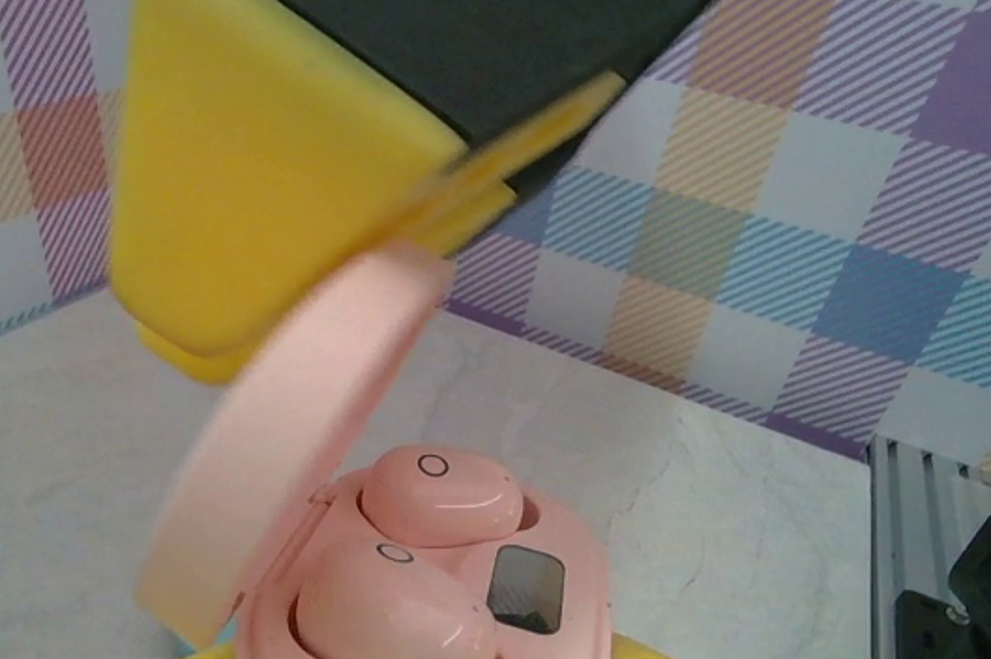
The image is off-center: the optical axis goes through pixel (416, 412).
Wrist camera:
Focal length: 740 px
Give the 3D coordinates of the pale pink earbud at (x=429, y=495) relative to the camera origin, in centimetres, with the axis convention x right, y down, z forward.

0.2, 1.0, 9.1

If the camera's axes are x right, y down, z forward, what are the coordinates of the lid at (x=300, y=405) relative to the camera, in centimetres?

-1.0, -0.1, 6.2

